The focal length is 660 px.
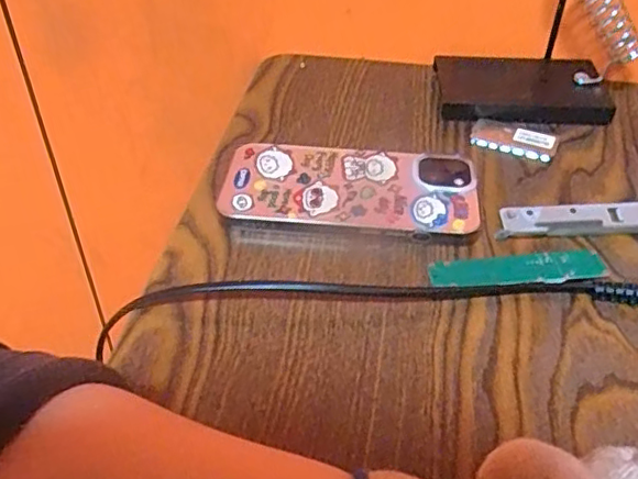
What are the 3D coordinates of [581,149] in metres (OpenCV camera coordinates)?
(0.163, -0.056, 0.408)

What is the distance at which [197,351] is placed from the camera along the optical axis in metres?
0.302

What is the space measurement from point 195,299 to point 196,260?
29mm

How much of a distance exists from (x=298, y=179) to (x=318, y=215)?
0.032 meters

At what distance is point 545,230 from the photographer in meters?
0.347

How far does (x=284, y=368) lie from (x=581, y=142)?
0.246 metres

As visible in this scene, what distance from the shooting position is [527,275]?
0.327 m

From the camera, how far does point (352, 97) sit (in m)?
0.452

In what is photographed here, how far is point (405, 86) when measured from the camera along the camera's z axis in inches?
18.04

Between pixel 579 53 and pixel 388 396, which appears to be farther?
pixel 579 53

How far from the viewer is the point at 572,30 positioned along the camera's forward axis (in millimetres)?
451

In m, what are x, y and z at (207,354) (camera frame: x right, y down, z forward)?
(-0.051, 0.052, 0.300)

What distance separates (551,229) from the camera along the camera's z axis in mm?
347

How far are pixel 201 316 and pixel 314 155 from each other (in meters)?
0.125

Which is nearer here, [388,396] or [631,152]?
[388,396]

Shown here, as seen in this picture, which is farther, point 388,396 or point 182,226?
point 182,226

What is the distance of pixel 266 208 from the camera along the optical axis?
1.176ft

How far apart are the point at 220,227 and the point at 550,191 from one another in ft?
0.624

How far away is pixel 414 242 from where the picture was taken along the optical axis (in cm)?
34.4

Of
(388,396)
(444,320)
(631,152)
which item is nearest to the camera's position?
(388,396)

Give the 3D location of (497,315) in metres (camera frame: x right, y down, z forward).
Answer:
(0.086, 0.037, 0.314)

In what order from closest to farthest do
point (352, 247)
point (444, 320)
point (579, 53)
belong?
1. point (444, 320)
2. point (352, 247)
3. point (579, 53)

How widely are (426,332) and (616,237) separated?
12.6 cm
